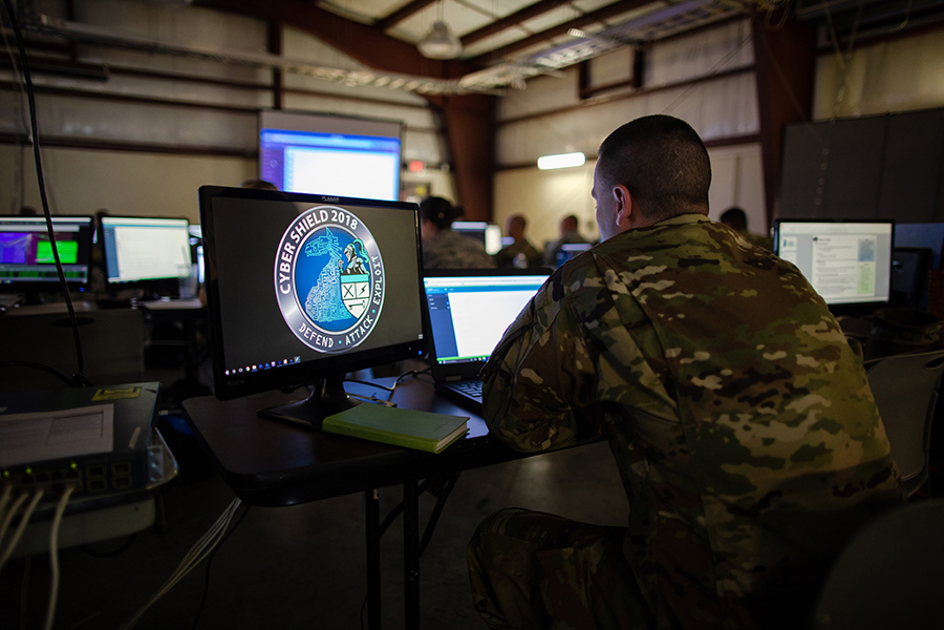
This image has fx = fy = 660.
narrower than 3 ft, the computer monitor at 307,291?
=> Yes.
Depth estimate for the yellow notepad at 398,426, please. No need to be exact.
=> Around 4 ft.
Estimate depth: the monitor stand at 315,403. No need to be exact.
=> Around 5 ft.
How far away from the viewer does the computer monitor at 307,291 sit? No need to be exact.
=> Around 5 ft.
How long is the yellow notepad at 398,426 please? No need to be exact.
=> Around 1 ft.
